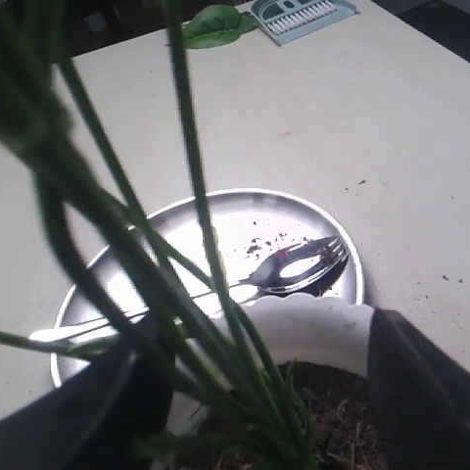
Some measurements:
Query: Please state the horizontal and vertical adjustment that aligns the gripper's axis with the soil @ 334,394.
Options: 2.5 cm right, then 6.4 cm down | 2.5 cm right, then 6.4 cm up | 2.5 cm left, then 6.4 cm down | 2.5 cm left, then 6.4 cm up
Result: 2.5 cm right, then 6.4 cm down
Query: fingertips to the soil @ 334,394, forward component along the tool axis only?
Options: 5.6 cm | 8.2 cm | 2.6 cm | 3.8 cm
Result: 5.6 cm
